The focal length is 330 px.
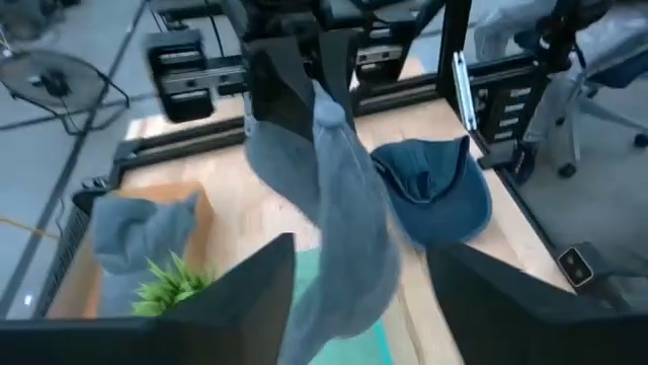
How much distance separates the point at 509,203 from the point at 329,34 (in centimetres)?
46.5

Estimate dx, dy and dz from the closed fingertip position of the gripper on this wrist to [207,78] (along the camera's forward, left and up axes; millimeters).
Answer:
(91, 83, 85)

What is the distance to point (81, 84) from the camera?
2178 millimetres

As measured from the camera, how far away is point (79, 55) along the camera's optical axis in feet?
10.147

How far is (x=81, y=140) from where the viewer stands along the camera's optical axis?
223.9 centimetres

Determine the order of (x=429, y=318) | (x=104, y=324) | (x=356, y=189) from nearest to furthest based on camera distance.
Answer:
(x=104, y=324) → (x=356, y=189) → (x=429, y=318)

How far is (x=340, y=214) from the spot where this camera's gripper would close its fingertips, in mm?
43

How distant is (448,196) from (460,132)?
18.5 cm

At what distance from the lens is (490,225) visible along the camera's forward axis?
0.516 meters

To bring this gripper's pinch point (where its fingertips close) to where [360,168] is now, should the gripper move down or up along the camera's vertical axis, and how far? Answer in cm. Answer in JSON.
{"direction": "up", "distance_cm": 2.7}

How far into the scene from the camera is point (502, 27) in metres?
1.387

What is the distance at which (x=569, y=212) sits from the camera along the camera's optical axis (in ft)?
4.684

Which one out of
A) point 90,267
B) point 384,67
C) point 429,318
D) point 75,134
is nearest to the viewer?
point 384,67

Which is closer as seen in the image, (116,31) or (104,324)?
(104,324)

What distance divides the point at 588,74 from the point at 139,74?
299.1 centimetres

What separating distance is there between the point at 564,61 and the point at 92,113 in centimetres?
286.6

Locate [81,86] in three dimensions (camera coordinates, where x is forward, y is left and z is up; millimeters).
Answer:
(2182, 1650, 666)

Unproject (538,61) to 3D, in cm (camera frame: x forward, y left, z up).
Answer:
(72.6, -47.3, 27.8)

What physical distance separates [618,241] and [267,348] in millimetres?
1730

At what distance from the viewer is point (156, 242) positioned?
455 millimetres

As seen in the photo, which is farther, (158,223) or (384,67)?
(158,223)

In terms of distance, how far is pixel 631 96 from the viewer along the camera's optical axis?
170.1cm

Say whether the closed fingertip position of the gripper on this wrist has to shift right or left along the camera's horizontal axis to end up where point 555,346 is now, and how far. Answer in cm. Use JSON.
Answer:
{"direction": "right", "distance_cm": 2.7}

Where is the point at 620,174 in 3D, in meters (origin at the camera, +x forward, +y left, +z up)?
(1.506, -1.364, 0.050)

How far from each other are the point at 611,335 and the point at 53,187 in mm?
2574

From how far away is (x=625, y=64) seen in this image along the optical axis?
1.223 metres

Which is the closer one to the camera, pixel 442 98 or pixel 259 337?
pixel 259 337
